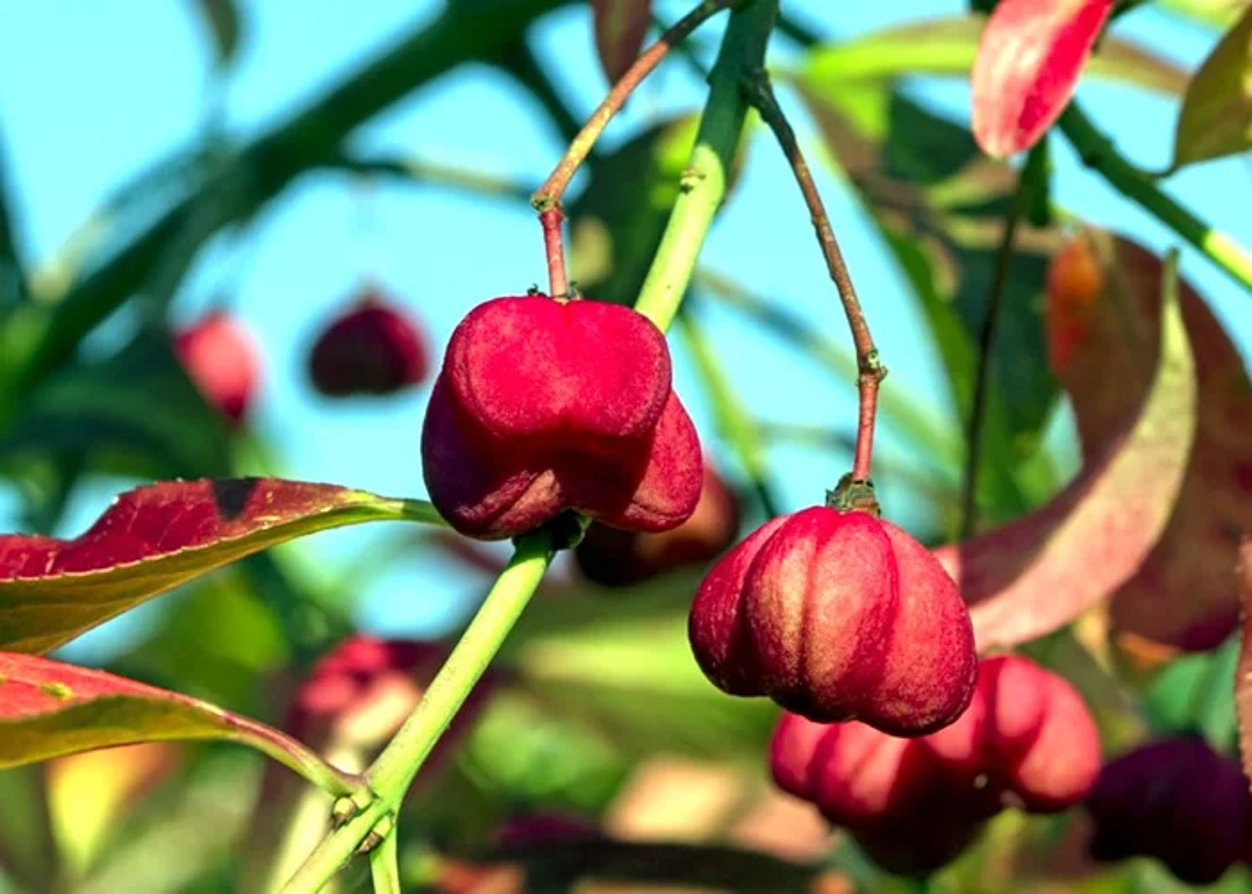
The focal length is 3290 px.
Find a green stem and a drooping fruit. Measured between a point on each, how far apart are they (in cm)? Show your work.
Green stem: pixel (991, 331), depth ≈ 16.6 cm
Drooping fruit: pixel (947, 767), depth ≈ 15.1 cm
Difference across the image ≈ 2.1 cm
Depth difference = 16.6 - 15.1 = 1.5 cm
Total distance = √(difference across the image² + depth difference²) = √(2.1² + 1.5²) = 2.6 cm
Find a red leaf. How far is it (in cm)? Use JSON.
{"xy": [1113, 397], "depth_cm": 17.4}
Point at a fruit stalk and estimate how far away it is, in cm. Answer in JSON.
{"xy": [836, 267], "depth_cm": 13.0}
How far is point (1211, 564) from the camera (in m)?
0.165
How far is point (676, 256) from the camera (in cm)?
13.1
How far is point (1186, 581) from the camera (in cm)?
16.6
